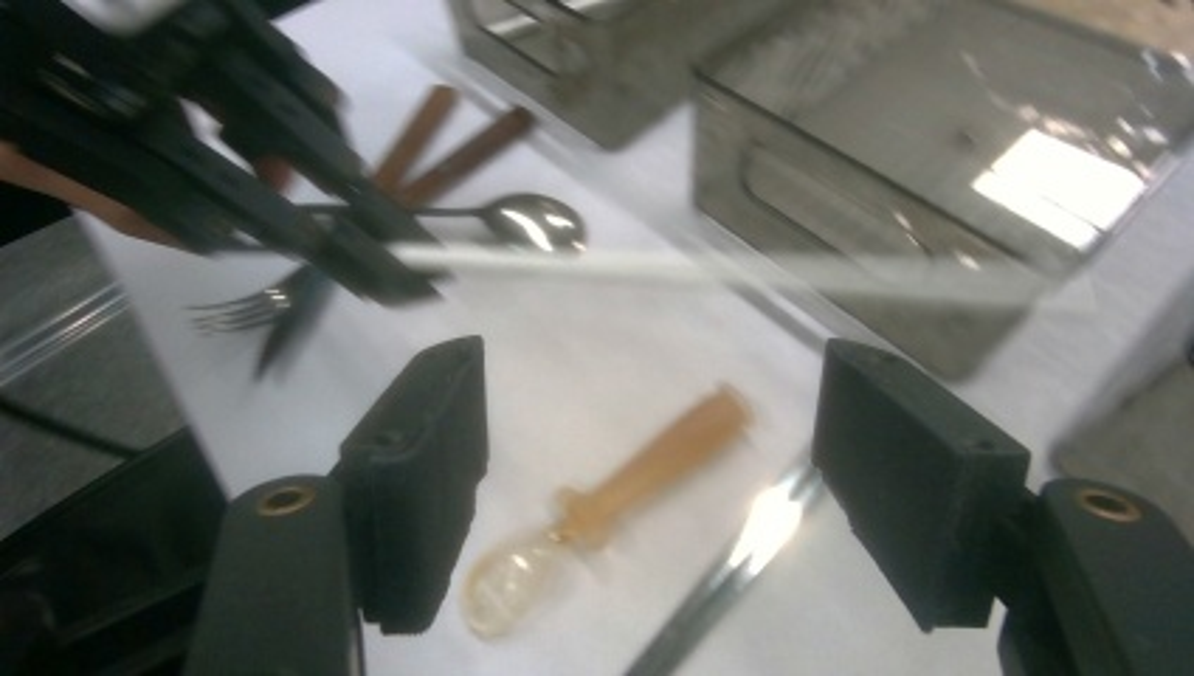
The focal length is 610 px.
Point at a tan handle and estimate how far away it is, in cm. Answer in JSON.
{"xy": [711, 426], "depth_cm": 23.0}
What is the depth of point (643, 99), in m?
0.318
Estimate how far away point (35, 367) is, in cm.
109.9
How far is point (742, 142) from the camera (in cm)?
24.5
